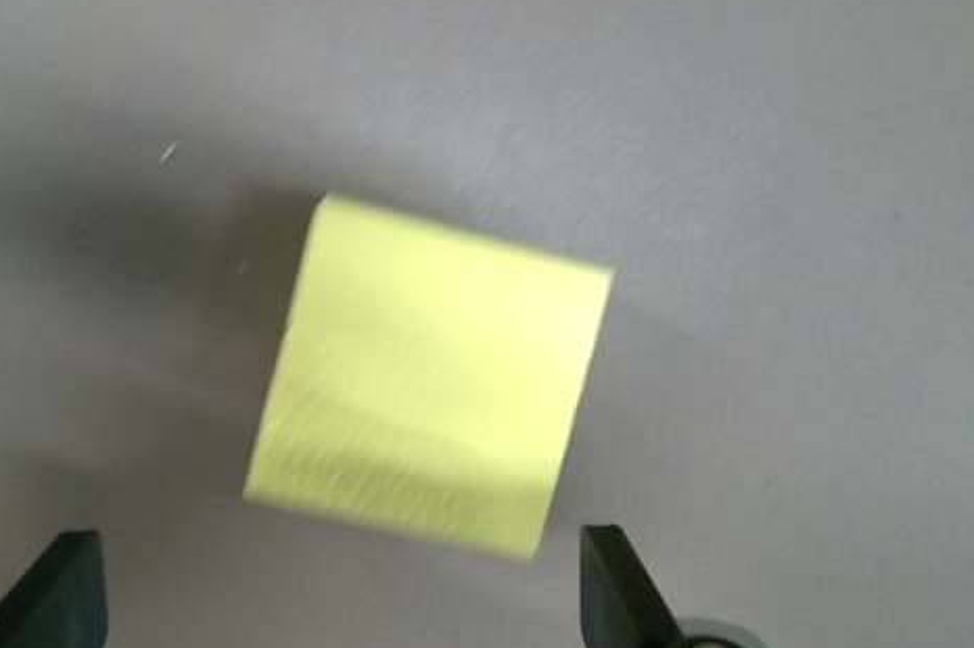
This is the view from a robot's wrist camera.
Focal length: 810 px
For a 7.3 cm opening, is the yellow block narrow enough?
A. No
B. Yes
B
